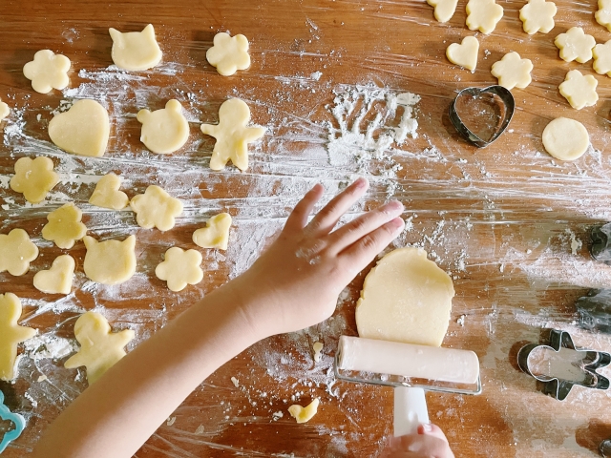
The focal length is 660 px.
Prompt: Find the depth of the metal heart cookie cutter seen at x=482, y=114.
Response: About 0.484 m

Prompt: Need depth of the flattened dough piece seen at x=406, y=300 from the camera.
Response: About 0.459 m

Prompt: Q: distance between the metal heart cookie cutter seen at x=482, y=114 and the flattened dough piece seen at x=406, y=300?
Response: About 0.148 m

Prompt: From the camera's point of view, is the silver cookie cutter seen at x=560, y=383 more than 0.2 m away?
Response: Yes

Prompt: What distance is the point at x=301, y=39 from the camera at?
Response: About 0.481 m

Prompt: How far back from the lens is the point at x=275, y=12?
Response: About 0.481 m

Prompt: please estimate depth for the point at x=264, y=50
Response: About 0.479 m

